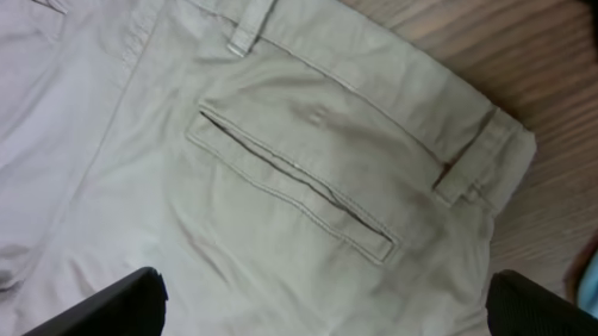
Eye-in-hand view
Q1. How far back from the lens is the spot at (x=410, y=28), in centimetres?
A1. ~20.0 cm.

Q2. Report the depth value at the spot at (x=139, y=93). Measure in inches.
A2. ~10.5 in.

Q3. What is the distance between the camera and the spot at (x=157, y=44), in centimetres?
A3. ~25.1 cm.

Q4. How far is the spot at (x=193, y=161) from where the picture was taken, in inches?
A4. ~10.5 in.

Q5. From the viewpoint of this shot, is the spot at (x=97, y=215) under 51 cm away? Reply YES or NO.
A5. YES.

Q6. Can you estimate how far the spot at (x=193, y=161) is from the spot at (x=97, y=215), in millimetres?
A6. ~102 mm.

